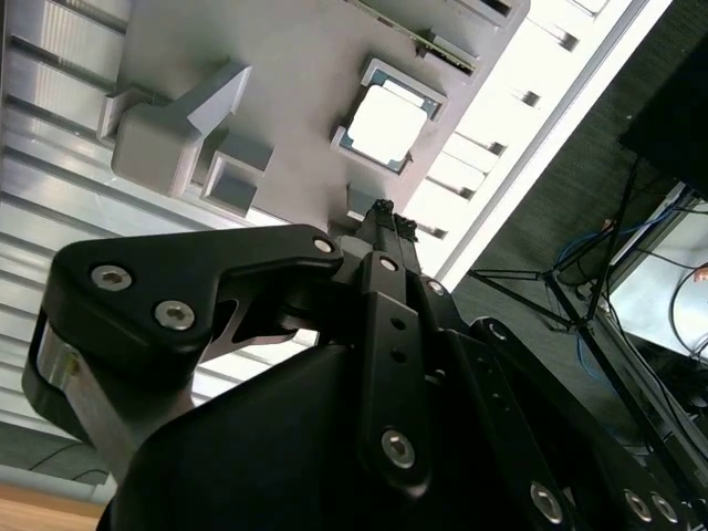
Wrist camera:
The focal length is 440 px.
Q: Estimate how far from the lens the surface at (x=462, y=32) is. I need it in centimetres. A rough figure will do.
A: 27
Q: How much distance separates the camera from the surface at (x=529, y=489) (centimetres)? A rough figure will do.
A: 7
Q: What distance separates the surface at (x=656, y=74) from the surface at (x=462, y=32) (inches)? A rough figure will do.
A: 43
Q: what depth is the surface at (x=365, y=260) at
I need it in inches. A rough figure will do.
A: 5
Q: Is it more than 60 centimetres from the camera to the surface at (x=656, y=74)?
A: yes
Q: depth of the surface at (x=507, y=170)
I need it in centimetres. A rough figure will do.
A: 33
